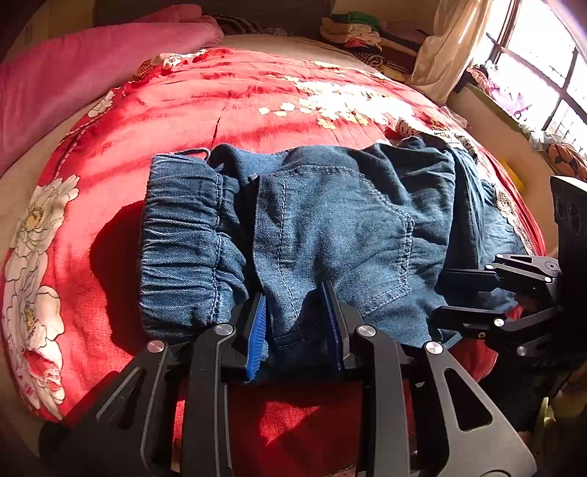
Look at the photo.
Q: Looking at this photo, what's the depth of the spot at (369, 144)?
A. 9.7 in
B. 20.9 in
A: A
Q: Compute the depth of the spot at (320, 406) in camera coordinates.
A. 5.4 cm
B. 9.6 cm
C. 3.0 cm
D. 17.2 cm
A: B
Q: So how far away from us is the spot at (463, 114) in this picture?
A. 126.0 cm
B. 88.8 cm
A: A
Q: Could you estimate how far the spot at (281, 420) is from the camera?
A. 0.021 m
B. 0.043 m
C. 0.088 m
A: C
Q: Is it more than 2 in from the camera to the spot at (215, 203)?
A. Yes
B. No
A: A
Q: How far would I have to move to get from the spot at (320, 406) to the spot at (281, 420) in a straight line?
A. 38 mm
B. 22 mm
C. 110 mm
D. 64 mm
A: B
